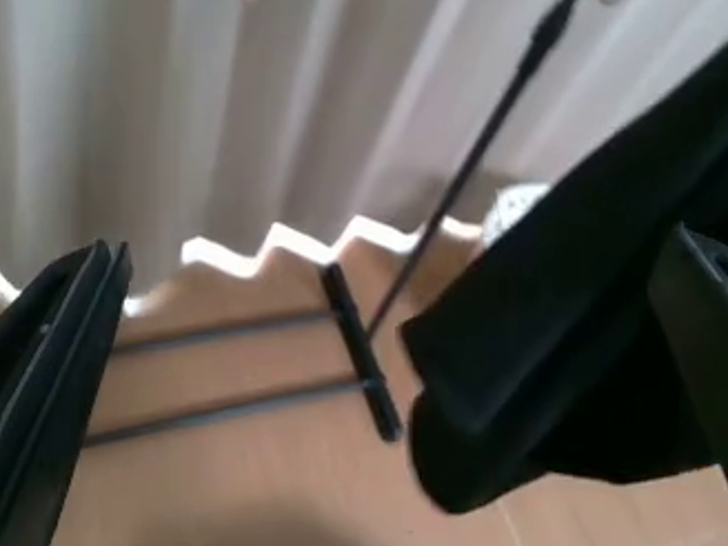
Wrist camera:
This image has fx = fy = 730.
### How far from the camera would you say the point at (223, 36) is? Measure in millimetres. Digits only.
1071

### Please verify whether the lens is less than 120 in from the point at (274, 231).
yes

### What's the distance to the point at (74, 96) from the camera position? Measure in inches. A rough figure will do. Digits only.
41

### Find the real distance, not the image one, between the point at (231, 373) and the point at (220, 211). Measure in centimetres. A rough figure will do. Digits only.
32

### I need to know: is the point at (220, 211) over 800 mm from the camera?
yes

